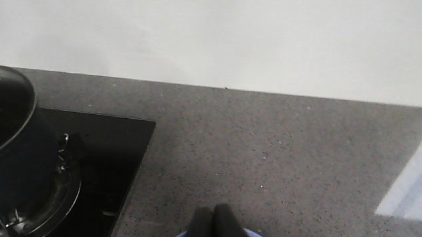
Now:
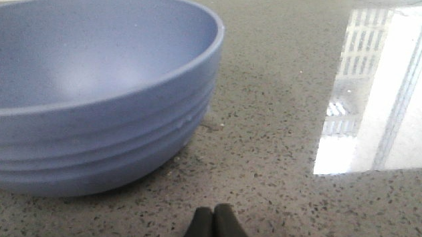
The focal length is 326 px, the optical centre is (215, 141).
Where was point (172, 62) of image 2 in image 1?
out of view
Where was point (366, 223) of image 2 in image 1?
out of view
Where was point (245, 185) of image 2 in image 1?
out of view
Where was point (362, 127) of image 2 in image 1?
out of view
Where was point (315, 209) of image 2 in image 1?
out of view
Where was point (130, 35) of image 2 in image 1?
out of view
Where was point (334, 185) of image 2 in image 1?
out of view
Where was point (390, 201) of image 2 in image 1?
out of view
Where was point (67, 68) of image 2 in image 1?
out of view
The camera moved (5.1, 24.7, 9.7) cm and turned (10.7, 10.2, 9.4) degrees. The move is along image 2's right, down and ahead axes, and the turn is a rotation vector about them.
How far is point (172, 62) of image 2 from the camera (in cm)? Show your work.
In image 1: out of view, so can't triangulate
Depth ≈ 22.2 cm
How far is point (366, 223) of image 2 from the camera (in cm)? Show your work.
In image 1: out of view, so can't triangulate
Depth ≈ 15.8 cm
